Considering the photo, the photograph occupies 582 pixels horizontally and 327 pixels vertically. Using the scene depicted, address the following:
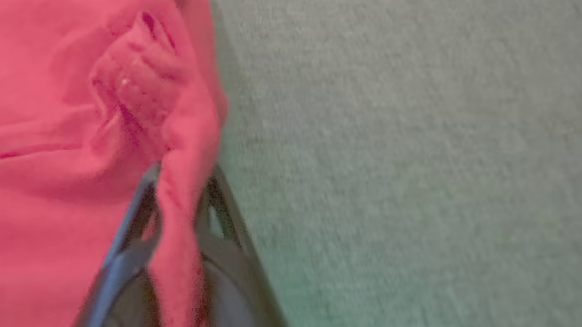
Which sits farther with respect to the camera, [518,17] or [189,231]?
[518,17]

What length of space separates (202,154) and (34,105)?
67 millimetres

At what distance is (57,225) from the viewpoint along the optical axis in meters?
0.119

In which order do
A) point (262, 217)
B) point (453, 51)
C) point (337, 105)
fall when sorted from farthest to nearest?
point (453, 51), point (337, 105), point (262, 217)

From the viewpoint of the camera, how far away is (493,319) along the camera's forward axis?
143mm

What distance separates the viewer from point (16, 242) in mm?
117

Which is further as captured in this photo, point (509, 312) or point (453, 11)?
point (453, 11)

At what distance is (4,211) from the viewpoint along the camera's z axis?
4.64 inches

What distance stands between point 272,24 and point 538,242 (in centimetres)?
10.5

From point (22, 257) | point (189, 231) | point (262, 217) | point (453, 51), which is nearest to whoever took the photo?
point (189, 231)

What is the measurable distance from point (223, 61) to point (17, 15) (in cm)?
7.3

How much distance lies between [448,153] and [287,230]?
5.7 cm

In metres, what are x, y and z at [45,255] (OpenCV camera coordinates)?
(-0.061, 0.024, 0.116)

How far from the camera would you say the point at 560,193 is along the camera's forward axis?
0.165 metres

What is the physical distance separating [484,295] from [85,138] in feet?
0.373

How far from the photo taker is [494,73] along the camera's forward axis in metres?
0.185

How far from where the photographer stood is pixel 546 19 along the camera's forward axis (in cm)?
20.4

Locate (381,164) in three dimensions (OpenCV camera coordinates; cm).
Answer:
(2.6, 0.0, 15.8)

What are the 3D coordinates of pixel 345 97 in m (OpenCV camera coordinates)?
(0.017, -0.021, 0.167)

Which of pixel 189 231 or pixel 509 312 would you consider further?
pixel 509 312

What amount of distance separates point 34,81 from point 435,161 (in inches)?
4.90

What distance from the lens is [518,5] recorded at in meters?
0.206

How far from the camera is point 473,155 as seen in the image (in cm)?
16.5
